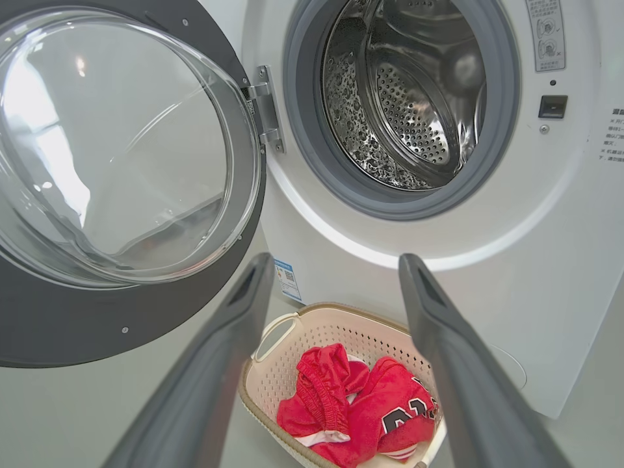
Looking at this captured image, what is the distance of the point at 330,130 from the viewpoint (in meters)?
0.540

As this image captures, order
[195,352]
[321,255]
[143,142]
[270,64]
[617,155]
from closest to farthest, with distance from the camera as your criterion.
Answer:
[195,352]
[617,155]
[143,142]
[270,64]
[321,255]

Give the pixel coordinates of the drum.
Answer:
(408, 110)

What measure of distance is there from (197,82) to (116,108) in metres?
0.102

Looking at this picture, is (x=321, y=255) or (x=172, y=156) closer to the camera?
(x=172, y=156)

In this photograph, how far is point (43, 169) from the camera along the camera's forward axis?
0.299m

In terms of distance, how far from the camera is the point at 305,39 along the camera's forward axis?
46.4 centimetres

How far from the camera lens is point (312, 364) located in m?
0.545

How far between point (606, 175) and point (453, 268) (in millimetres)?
209

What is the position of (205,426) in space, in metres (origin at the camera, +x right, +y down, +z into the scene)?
(-0.023, 0.041, 0.066)

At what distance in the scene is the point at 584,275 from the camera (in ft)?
1.135

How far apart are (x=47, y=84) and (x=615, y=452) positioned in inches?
34.18

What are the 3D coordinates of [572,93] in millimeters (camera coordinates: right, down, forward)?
(252, -138, 303)

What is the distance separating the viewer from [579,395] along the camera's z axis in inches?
20.51

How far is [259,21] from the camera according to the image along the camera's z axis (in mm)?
480

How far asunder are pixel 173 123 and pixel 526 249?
0.445m

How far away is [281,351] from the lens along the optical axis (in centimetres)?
56.8

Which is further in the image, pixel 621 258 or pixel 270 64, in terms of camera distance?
pixel 270 64
